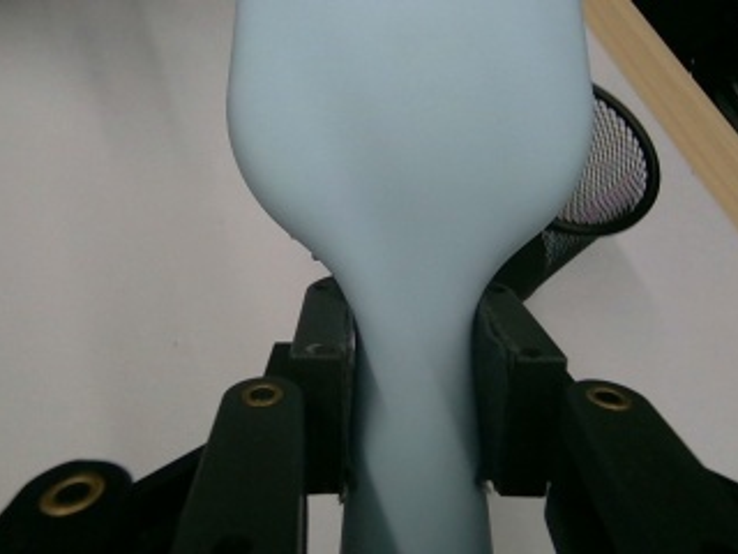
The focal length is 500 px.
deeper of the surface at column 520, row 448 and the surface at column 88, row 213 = the surface at column 88, row 213
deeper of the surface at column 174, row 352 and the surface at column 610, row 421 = the surface at column 174, row 352
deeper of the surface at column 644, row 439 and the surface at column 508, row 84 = the surface at column 508, row 84
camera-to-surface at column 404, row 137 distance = 3.2 in
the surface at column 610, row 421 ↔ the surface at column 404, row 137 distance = 2.0 in
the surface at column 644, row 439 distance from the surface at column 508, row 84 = 2.2 in
